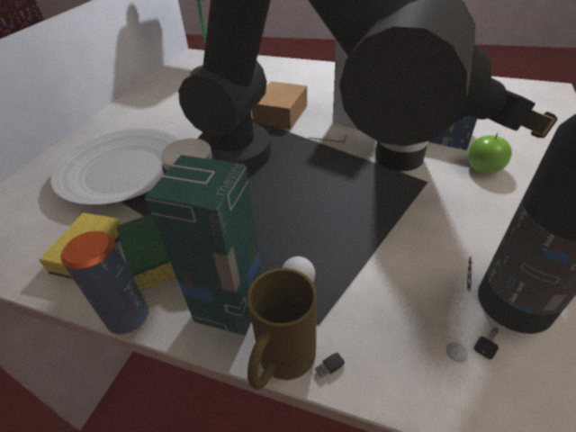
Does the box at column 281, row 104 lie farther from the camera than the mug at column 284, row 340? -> yes
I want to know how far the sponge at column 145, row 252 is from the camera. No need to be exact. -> 20 inches
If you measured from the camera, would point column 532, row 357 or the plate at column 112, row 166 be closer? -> point column 532, row 357
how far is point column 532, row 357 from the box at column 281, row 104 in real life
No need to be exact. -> 23 inches
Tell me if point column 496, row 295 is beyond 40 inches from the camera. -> no
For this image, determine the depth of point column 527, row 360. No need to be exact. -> 17 inches
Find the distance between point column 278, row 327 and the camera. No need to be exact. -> 14 inches
